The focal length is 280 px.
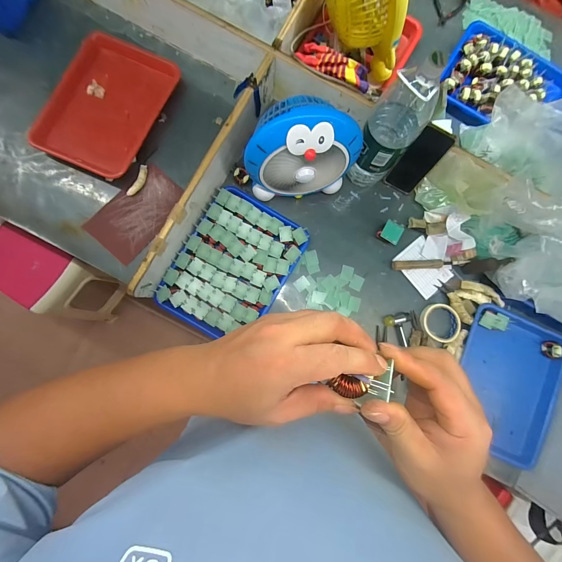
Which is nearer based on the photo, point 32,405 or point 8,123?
point 32,405

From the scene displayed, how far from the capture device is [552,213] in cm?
52.2

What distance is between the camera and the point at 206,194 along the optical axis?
65.7 cm

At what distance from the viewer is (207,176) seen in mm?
613

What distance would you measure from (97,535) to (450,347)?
0.74 metres

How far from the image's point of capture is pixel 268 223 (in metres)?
0.67

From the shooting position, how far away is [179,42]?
2.427 ft

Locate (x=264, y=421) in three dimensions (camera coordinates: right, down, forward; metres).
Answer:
(-0.012, 0.106, 0.215)

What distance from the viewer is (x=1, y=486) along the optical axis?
0.21m

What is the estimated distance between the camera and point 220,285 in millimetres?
652

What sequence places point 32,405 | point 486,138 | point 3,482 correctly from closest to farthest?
point 3,482 → point 32,405 → point 486,138

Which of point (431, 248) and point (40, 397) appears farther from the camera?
point (431, 248)

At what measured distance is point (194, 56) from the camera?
74.5 centimetres

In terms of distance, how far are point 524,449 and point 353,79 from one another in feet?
3.20

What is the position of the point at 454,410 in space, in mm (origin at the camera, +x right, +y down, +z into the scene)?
(127, 94, 206)

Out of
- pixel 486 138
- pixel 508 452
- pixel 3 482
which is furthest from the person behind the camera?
pixel 508 452

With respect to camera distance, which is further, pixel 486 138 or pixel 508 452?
pixel 508 452

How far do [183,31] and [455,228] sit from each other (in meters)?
0.83

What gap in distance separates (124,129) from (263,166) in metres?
0.42

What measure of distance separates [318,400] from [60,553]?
0.597 ft

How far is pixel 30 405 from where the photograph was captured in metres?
0.24

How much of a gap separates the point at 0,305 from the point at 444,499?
76.13 inches

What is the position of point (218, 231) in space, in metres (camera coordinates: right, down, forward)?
(-0.148, -0.117, 0.666)
